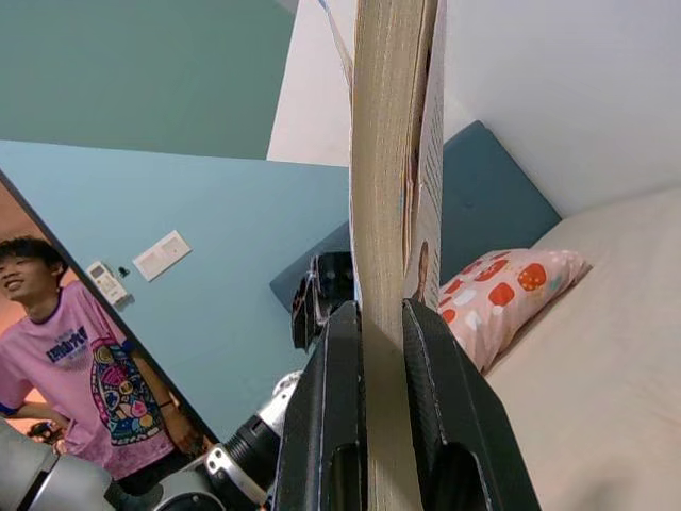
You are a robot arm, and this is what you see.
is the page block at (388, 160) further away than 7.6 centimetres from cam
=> yes
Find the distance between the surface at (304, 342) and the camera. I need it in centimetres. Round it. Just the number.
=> 31
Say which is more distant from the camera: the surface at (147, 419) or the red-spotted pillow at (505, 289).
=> surface at (147, 419)
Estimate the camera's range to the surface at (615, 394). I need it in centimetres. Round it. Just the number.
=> 63
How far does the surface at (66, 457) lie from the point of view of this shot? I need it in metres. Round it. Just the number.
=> 0.34
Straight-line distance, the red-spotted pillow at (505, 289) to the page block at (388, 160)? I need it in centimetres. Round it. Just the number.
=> 92
